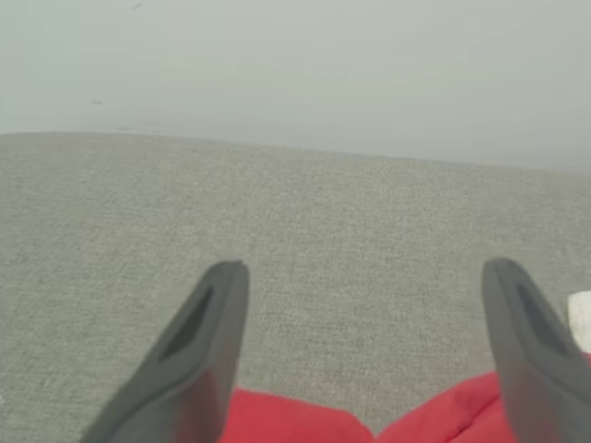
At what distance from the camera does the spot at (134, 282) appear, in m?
Estimated at 0.31 m.
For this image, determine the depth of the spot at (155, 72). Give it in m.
Roughly 0.66 m from the viewpoint.
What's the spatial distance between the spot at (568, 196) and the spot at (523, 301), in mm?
Somewhere around 341 mm.
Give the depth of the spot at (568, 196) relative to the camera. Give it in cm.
Its depth is about 39 cm.
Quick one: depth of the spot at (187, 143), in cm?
The camera is 48 cm from the spot at (187, 143).
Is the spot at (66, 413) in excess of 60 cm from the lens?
no
